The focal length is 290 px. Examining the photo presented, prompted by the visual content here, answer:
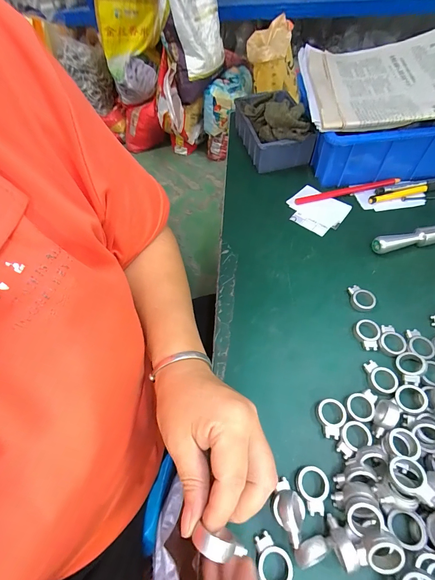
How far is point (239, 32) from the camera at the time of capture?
2.019 metres

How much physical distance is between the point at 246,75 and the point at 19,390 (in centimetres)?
212.9

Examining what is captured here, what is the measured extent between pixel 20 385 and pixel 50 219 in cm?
10.0

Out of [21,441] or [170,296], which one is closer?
[21,441]

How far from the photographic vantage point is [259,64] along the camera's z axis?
1.641 metres

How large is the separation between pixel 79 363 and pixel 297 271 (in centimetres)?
27.3

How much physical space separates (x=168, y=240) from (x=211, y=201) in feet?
4.430

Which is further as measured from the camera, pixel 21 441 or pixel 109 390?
pixel 109 390

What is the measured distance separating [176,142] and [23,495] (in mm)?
1954

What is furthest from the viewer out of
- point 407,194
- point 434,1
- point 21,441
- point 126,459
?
point 434,1

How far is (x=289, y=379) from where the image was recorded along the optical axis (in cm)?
29.7

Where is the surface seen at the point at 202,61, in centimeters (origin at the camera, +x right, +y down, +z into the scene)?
(-8.4, -125.3, 158.0)

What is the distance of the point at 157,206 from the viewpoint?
288 mm

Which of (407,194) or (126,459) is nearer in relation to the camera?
(126,459)

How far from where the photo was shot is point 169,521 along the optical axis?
0.408 meters

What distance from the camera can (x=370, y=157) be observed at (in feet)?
1.334

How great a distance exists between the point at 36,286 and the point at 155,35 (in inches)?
76.11

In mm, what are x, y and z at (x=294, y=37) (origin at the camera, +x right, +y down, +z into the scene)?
(542, -1769, 2015)

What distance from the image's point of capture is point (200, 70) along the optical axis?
1581 mm

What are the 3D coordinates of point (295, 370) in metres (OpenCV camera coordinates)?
(0.082, 0.085, 0.302)

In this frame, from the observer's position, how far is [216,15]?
1642 mm

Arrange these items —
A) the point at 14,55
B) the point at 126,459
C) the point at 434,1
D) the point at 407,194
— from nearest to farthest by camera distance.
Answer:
the point at 14,55, the point at 126,459, the point at 407,194, the point at 434,1

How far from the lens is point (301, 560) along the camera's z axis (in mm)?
213
